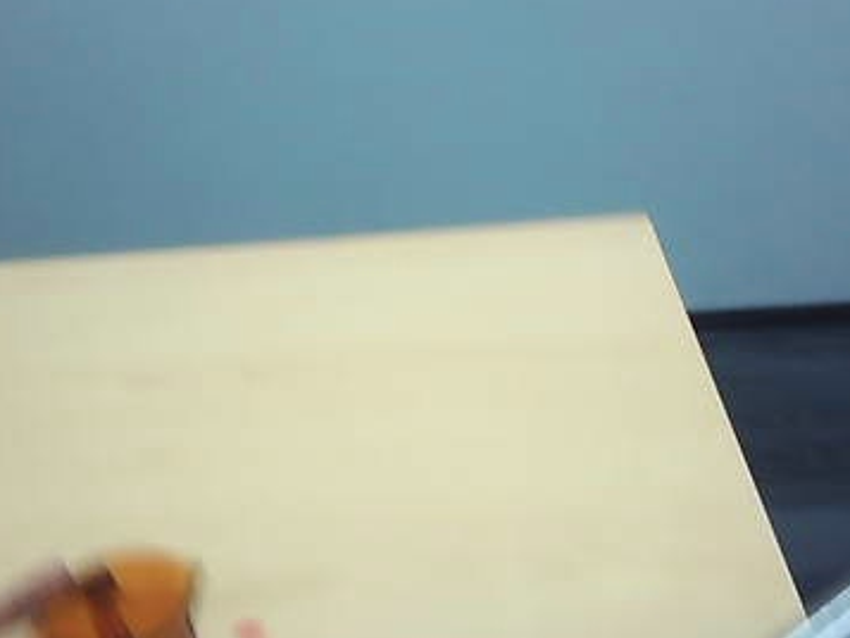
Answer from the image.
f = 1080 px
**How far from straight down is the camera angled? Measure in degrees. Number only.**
61

